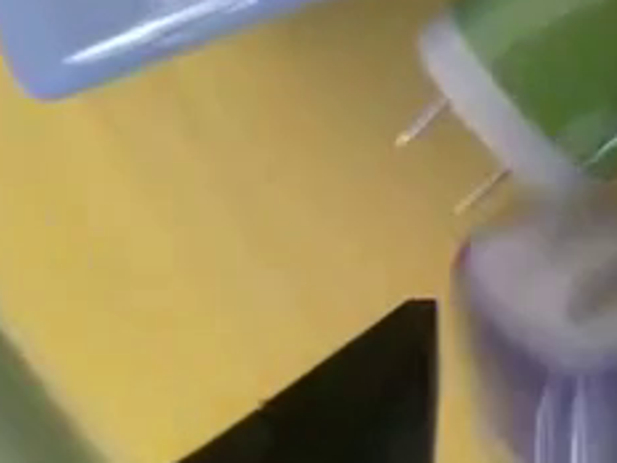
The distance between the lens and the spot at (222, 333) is 0.188 meters.
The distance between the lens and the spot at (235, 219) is 0.172 meters.
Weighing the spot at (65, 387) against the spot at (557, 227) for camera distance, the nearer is the spot at (557, 227).
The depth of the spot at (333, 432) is 0.073 meters.
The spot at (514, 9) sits 0.088 meters from the camera.
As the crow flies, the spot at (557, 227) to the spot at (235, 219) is 0.082 meters.
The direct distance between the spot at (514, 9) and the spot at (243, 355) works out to 0.116 meters.
